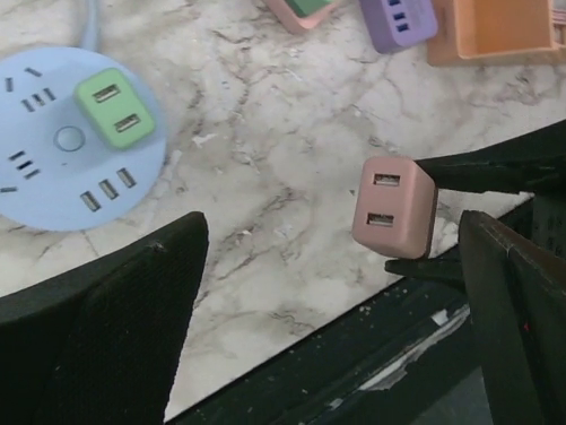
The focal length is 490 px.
[request] Could you estimate how far the green USB plug at pixel (107, 100) is from the camera in cm? Roughly is fine. Format: JSON
[reply] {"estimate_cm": 25}
[request] I'm curious how long the green USB plug at pixel (107, 100) is. Answer in cm. Roughly is fine. Format: JSON
[reply] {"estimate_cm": 4}
[request] From where this photo was taken, how far away is the round blue socket hub at pixel (44, 171) in cm? Roughly is fine. Format: JSON
[reply] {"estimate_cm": 28}
